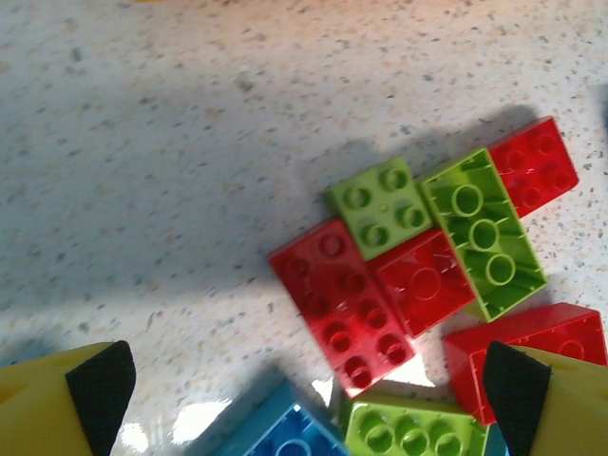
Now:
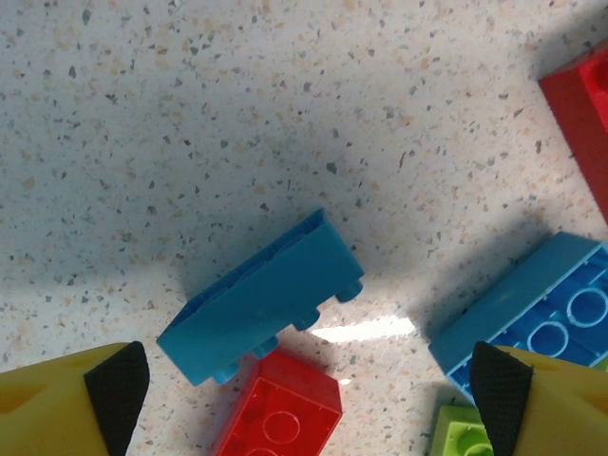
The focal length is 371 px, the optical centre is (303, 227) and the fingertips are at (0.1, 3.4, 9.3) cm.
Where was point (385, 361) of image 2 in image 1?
out of view
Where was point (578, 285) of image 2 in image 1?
[287, 435]
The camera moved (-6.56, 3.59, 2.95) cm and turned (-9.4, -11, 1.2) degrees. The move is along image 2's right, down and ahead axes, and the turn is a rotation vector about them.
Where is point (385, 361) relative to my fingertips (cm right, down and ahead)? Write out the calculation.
Match in image 1: out of view, so can't triangulate
Depth by eye ≈ 14.4 cm
Right of the camera = (x - centre x) × depth / focal length = (385 - 303) × 14.4 / 371 = 3.2 cm
Down from the camera = (y - centre y) × depth / focal length = (361 - 227) × 14.4 / 371 = 5.2 cm
Offset = (right, down, depth) - fingertips = (3.2, 5.2, 14.4) - (0.1, 3.4, 9.3) = (3.1, 1.8, 5.1) cm
Is that point where the fingertips would close? no
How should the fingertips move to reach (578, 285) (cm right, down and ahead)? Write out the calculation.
Match in image 1: (287, 435)
Lens distortion: small
With the camera's turn undone = (287, 435) rotated by (9.4, 11, -1.2) degrees = (361, 362)
Shift in x = 361 - 578 = -217 px
Pixels from centre = 361 - 303 = 58 px
Depth = (focal length × move right - pixels from centre × move ahead) / shift = (371 × (-6.56) - 58 × 2.95) / (-217) = (-2433.76 - 171.1) / (-217) = -2604.86 / (-217) = 12.0 cm
Right of the camera = (x - centre x) × depth / focal length = (578 - 303) × 12.0 / 371 = 8.9 cm
Down from the camera = (y - centre y) × depth / focal length = (285 - 227) × 12.0 / 371 = 1.9 cm
Offset = (right, down, depth) - fingertips = (8.9, 1.9, 12.0) - (0.1, 3.4, 9.3) = (8.8, -1.5, 2.7) cm
Is that point where the fingertips would close? no
